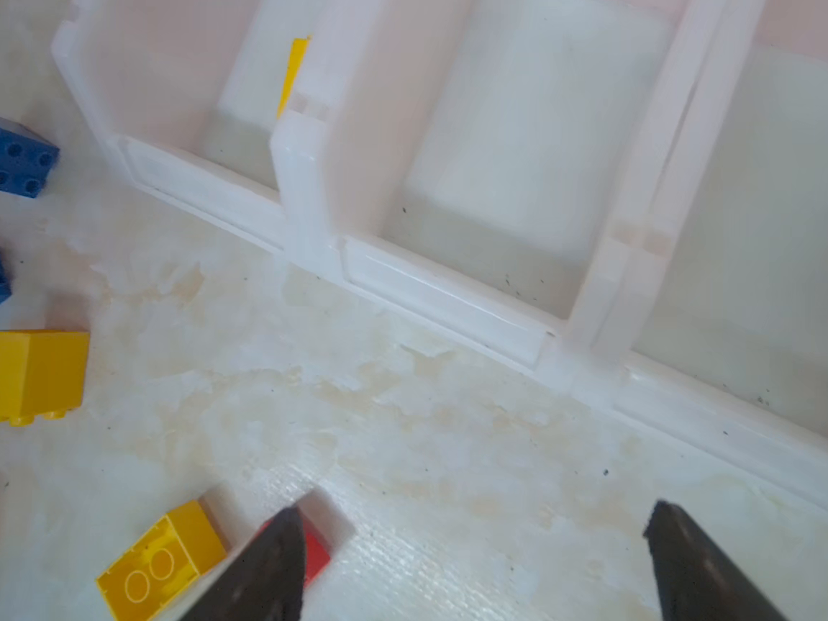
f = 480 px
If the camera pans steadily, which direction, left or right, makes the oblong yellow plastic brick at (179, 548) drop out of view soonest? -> right
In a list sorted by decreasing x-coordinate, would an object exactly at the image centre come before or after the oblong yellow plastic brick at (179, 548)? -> before
